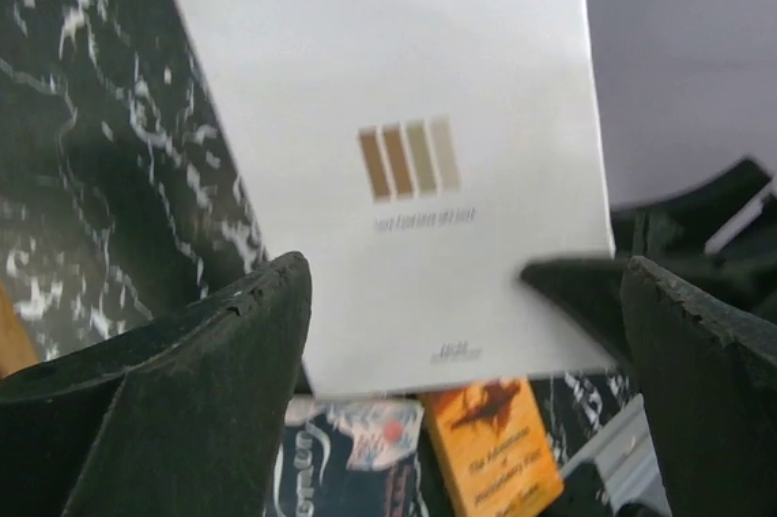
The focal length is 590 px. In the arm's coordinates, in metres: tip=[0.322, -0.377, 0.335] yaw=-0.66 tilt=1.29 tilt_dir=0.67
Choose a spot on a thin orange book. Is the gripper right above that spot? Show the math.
Thin orange book: pixel (482, 418)
Where the gripper would land: (152, 340)
Gap right in the picture ≈ 0.266 m
Gap up in the picture ≈ -0.052 m
Picture right, in the arm's axes = (cos(yaw), sin(yaw)) = (cos(-0.66), sin(-0.66)) = (0.790, -0.613)
Picture up, in the arm's axes = (-sin(yaw), cos(yaw)) = (0.613, 0.790)
Move = gap right × picture right + gap up × picture up = 0.266 × (0.790, -0.613) + (-0.052) × (0.613, 0.790) = (0.178, -0.204) m
New position = tip + move = (0.322, -0.377) + (0.178, -0.204) = (0.500, -0.581) m
Distance to move = √(0.178² + (-0.204)²) = 0.271 m
Lined up (within 0.02 m)? 0.271 ≥ 0.02, so no
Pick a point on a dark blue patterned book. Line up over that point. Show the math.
Dark blue patterned book: pixel (346, 459)
Where the gripper would land: (152, 340)
Gap right in the picture ≈ 0.122 m
Gap up in the picture ≈ -0.074 m
Picture right, in the arm's axes = (cos(yaw), sin(yaw)) = (cos(-0.66), sin(-0.66)) = (0.790, -0.613)
Picture up, in the arm's axes = (-sin(yaw), cos(yaw)) = (0.613, 0.790)
Move = gap right × picture right + gap up × picture up = 0.122 × (0.790, -0.613) + (-0.074) × (0.613, 0.790) = (0.051, -0.133) m
New position = tip + move = (0.322, -0.377) + (0.051, -0.133) = (0.373, -0.510) m
Distance to move = √(0.051² + (-0.133)²) = 0.142 m
Already lined up (within 0.02 m)? 0.142 ≥ 0.02, so no
